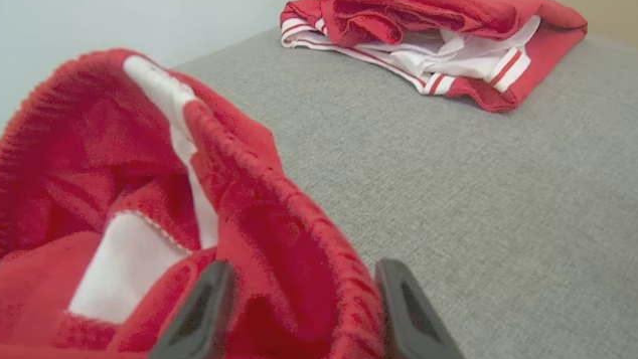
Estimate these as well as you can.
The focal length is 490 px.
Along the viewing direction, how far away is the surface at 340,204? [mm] Approximately 253 mm.
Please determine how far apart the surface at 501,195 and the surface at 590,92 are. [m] Looks like 0.167 m.
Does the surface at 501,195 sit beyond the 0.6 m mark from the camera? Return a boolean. False
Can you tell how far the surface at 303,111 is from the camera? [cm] 33.4 cm, roughly.
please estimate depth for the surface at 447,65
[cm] The surface at 447,65 sits about 35.9 cm away.
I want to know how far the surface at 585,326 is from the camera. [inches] The surface at 585,326 sits about 7.9 in away.
